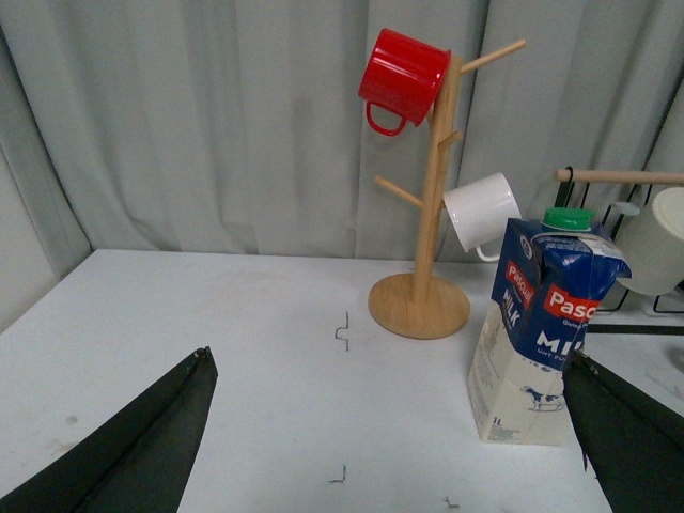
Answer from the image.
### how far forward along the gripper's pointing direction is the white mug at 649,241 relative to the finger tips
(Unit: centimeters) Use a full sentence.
For the fingertips to be even with the white mug at 649,241, the arm must advance 30.4cm.

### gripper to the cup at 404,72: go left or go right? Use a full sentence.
To grasp the cup at 404,72, the jaws have to slide right.

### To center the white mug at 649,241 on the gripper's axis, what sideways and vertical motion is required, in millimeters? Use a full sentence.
To line the gripper up with the white mug at 649,241 in its own frame, it should move 304mm right and 126mm down.

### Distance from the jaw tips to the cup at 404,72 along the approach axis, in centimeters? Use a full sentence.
The forward offset of the cup at 404,72 from the gripper's fingertips along the approach axis is 32.5cm.

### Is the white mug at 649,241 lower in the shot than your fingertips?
No.

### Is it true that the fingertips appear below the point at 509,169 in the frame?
Yes.

